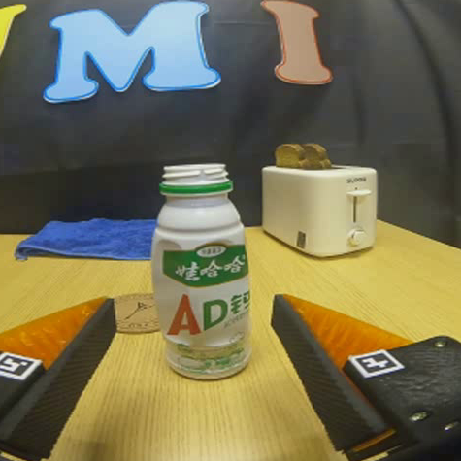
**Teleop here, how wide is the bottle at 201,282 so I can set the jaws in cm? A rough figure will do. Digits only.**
6

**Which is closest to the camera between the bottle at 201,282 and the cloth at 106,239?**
bottle

